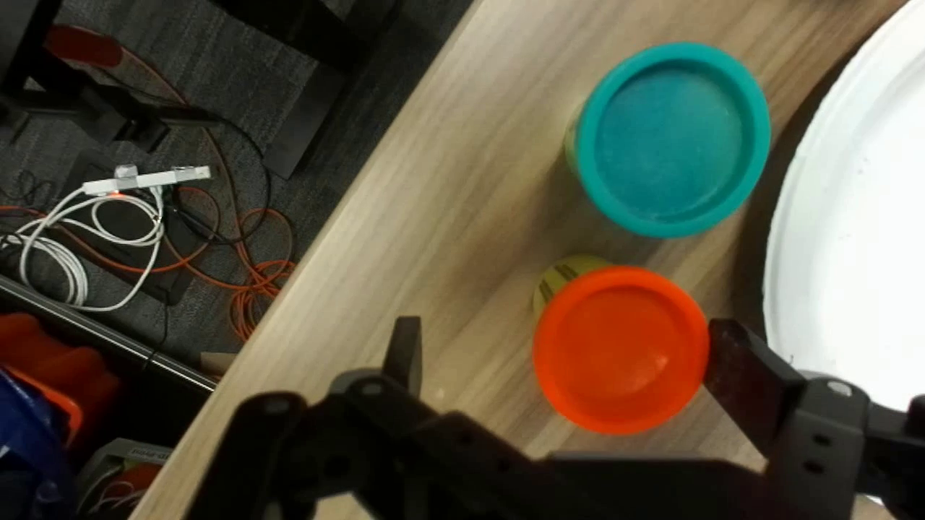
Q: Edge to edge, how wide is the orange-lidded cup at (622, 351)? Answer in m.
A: Somewhere near 0.051 meters.
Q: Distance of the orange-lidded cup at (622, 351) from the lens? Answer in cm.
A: Depth: 15.8 centimeters.
